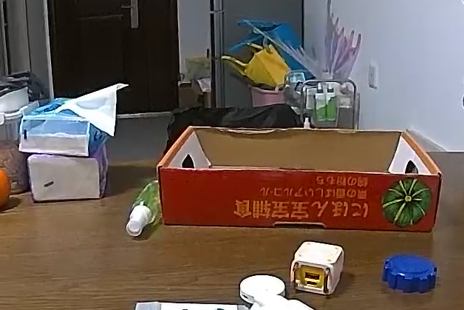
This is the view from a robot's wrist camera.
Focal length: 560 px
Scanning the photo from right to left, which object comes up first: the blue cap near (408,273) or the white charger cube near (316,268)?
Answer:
the blue cap
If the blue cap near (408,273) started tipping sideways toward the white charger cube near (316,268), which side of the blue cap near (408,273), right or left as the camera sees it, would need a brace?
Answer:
left
